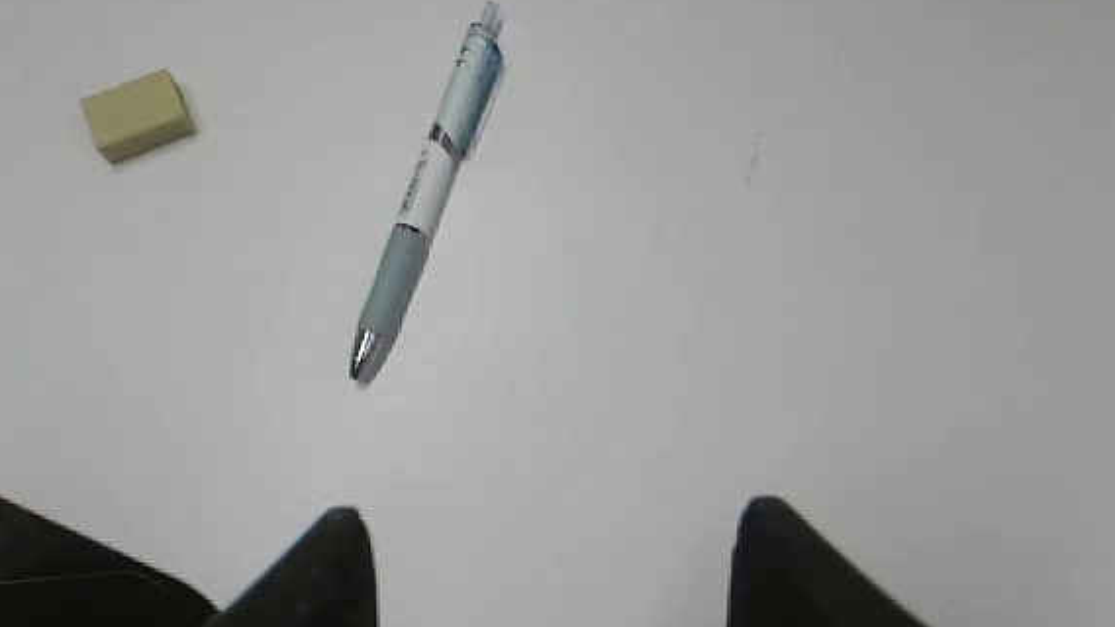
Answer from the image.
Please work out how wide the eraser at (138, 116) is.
23 millimeters.
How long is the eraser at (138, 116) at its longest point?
34 millimeters.
